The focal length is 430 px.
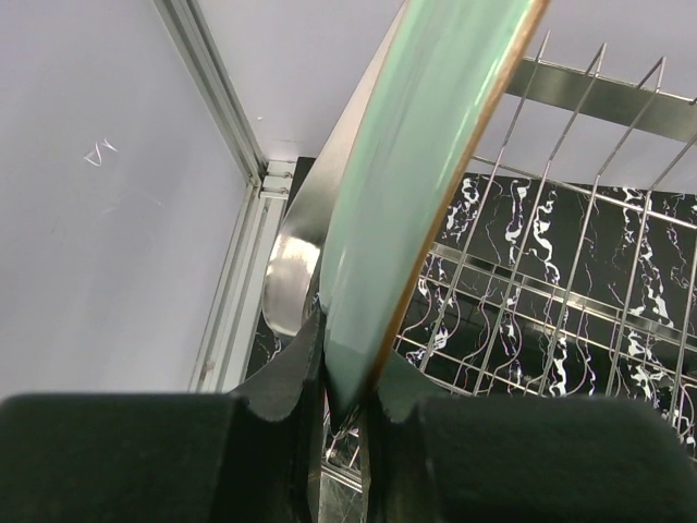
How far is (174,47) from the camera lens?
445mm

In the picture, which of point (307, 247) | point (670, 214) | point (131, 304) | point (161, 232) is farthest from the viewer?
point (670, 214)

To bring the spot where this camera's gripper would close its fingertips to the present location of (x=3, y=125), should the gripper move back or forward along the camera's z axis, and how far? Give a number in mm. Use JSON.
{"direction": "forward", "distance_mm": 124}

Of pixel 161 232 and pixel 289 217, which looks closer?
pixel 289 217

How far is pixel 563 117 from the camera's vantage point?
51.4 cm

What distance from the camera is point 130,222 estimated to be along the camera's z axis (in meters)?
0.42

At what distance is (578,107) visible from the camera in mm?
252

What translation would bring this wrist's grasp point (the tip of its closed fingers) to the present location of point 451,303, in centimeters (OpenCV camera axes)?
(13.9, 3.2, 42.4)

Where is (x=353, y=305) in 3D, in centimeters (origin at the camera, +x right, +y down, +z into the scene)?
(0.1, 0.9, 9.2)

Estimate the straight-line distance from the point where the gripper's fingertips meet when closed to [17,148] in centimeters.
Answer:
28.1

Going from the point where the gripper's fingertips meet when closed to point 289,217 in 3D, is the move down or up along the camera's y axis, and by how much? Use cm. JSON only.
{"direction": "up", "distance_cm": 3.8}

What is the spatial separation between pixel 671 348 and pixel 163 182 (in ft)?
2.12

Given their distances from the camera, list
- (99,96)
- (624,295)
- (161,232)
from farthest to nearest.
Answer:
(624,295)
(161,232)
(99,96)

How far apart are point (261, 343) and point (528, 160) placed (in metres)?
0.46

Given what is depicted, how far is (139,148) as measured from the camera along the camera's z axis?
0.42 meters

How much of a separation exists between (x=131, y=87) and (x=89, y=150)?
0.08 m

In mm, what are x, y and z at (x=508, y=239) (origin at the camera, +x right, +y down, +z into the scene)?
(225, -37, 604)

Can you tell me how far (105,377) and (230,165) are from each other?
34.6 centimetres

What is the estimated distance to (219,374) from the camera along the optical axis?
582 mm

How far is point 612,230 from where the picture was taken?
1.963ft

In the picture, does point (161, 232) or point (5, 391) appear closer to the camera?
point (5, 391)

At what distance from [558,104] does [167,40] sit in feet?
1.25

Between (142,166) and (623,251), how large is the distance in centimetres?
61.7

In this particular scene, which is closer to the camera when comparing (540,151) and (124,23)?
(124,23)

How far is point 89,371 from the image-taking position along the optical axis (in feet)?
1.27

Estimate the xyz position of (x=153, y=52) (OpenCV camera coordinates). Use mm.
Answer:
(-193, -208, 412)

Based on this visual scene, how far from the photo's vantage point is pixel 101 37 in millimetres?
345
